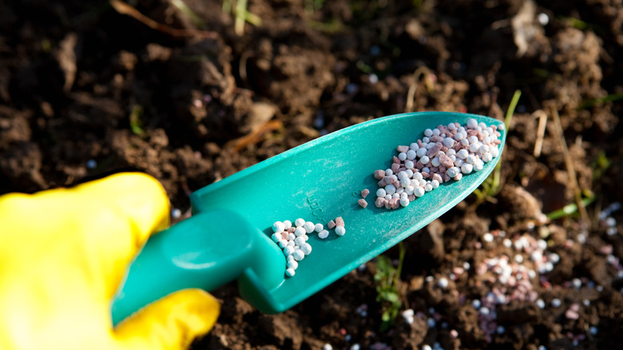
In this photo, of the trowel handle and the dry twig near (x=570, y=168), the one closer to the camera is the trowel handle.
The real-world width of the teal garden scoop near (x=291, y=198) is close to 69 mm.
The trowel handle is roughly 32 mm across.
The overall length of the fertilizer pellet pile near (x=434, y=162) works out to 86 mm.
